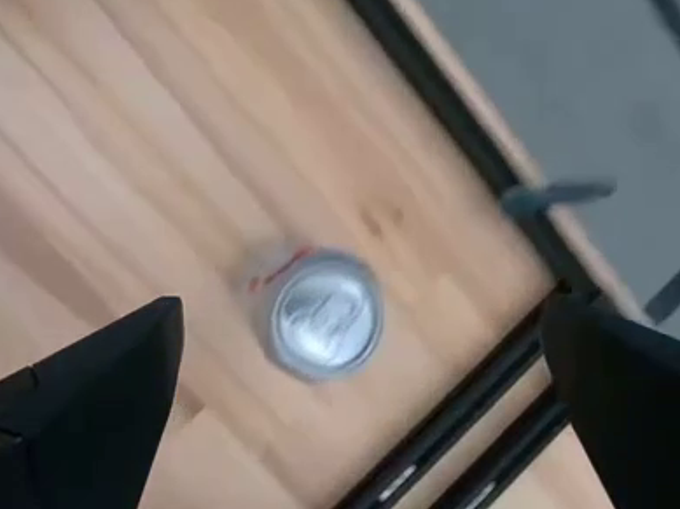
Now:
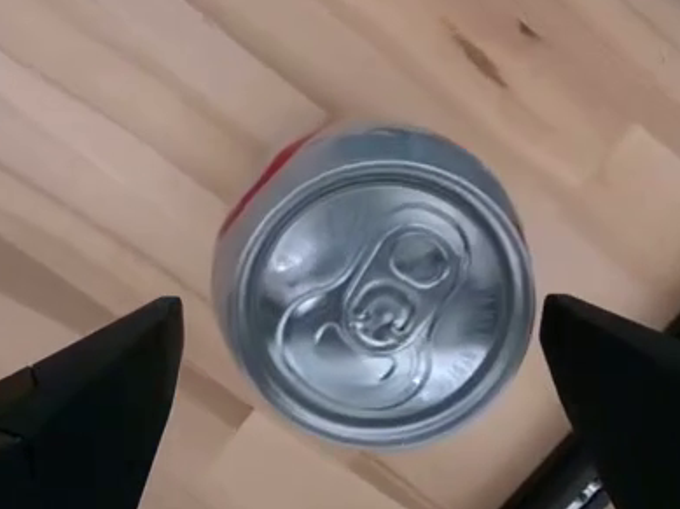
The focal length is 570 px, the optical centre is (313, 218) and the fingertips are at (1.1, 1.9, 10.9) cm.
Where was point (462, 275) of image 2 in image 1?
[364, 310]
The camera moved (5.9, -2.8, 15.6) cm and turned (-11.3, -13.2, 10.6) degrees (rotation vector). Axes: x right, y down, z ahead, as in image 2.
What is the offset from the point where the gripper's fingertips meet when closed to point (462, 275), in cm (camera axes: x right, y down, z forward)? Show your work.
Same point in image 1: (364, 310)
Lens distortion: small
With the camera's turn undone = (364, 310) rotated by (11.3, 13.2, -10.6) degrees = (506, 175)
Shift in y = 175 − 275 = -100 px
Pixels from centre = 175 − 218 = -43 px
Depth = (focal length × move down − pixels from centre × move ahead) / shift = (570 × (-2.8) − (-43) × 15.6) / (-100) = (-1596 − (-670.8)) / (-100) = -925.2 / (-100) = 9.3 cm
Right of the camera = (x − centre x) × depth / focal length = (462 − 313) × 9.3 / 570 = 2.4 cm
Down from the camera = (y − centre y) × depth / focal length = (275 − 218) × 9.3 / 570 = 0.9 cm
Offset = (right, down, depth) − fingertips = (2.4, 0.9, 9.3) − (1.1, 1.9, 10.9) = (1.3, -1.0, -1.6) cm
Would closing now pinch that exact spot? maybe
